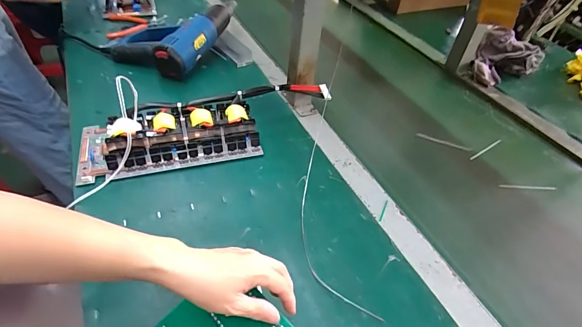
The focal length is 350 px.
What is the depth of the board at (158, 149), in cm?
57.9
